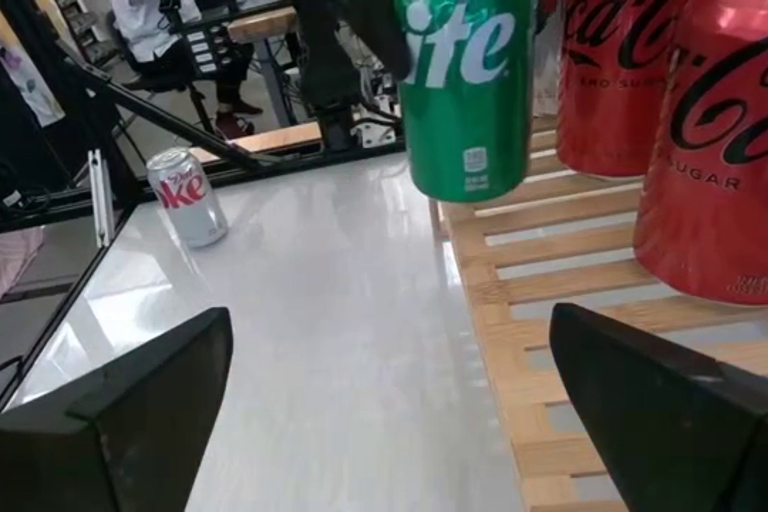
Q: A curtain drawn sideways across the camera's view hides the red cola can located at (723, 214) sooner than the green can located at (467, 86). Was it drawn from the right or left? Format: JSON
A: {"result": "right"}
Q: If the gripper were lined up over the green can located at (467, 86) but meant to reach the red cola can located at (723, 214), which way should it shift in the image, right or left? Format: JSON
A: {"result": "right"}
